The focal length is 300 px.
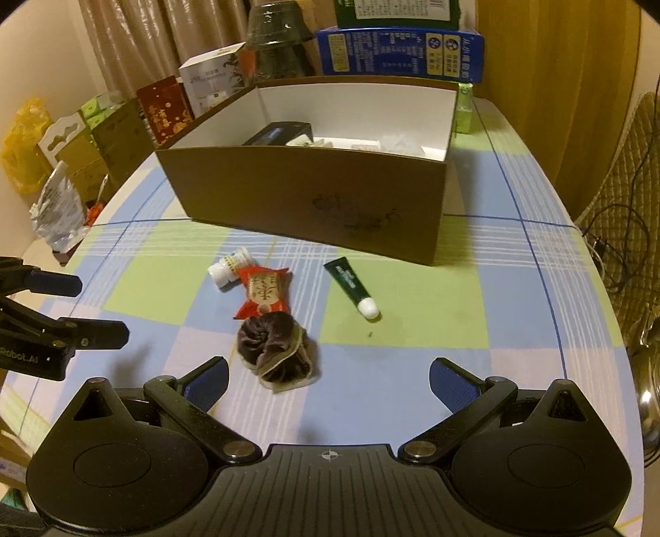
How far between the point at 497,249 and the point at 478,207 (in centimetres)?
7.2

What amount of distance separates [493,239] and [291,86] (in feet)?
1.286

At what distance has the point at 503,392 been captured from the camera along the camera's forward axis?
0.076 metres

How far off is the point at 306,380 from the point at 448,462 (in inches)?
7.72

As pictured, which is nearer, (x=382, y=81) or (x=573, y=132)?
(x=382, y=81)

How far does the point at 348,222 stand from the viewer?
0.298m

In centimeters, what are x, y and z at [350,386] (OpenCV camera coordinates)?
(1.7, 7.9, 23.6)

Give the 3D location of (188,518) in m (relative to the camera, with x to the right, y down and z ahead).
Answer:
(-0.023, 0.037, 0.036)

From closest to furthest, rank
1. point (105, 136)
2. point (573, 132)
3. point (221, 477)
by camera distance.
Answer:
point (221, 477)
point (573, 132)
point (105, 136)

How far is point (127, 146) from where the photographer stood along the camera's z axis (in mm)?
1070

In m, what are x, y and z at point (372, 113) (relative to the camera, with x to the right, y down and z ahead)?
(0.069, -0.269, 0.425)

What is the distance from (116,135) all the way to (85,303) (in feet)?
3.558

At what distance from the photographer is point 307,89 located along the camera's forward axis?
1.404ft

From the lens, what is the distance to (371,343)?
257 millimetres

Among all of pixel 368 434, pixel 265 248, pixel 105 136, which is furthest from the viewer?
pixel 105 136

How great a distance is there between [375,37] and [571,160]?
0.676 metres

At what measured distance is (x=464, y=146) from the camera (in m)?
0.440

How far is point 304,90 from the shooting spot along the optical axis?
433 mm

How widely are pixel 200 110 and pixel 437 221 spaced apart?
0.563m

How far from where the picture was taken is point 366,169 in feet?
0.783

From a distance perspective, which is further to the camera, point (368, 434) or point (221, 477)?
point (368, 434)

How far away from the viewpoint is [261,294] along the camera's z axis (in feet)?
0.901
